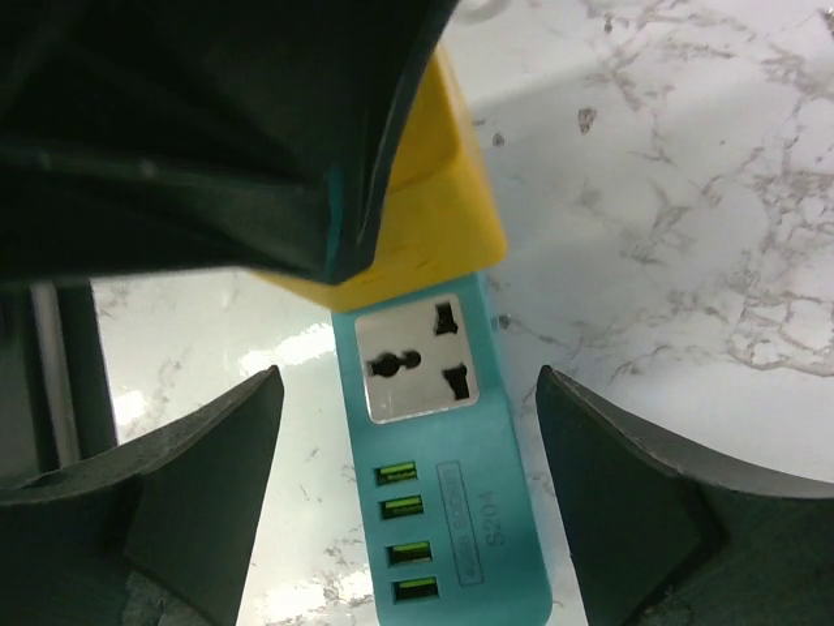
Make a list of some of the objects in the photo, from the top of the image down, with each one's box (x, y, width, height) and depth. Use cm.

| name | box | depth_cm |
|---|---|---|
| yellow plastic block | [261, 48, 246, 264] | 11.4 |
| teal power strip | [334, 274, 219, 352] | 14.0 |

